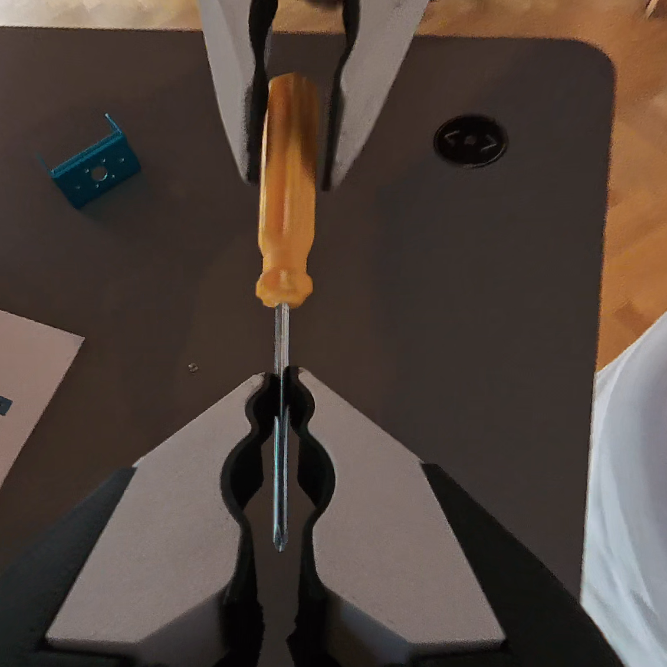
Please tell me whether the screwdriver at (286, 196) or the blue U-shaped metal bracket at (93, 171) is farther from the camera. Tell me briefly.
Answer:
The blue U-shaped metal bracket, I'd say.
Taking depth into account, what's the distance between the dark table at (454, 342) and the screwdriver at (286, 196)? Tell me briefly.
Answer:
approx 10.3 cm
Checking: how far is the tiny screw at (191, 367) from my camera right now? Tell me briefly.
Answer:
Estimated at 21.1 cm.
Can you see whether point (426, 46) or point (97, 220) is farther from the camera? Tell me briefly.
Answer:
Point (426, 46).
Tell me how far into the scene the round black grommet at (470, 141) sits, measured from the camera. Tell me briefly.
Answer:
27.0 cm from the camera.
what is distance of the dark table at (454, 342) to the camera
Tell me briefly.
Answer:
Roughly 21.3 cm from the viewpoint.
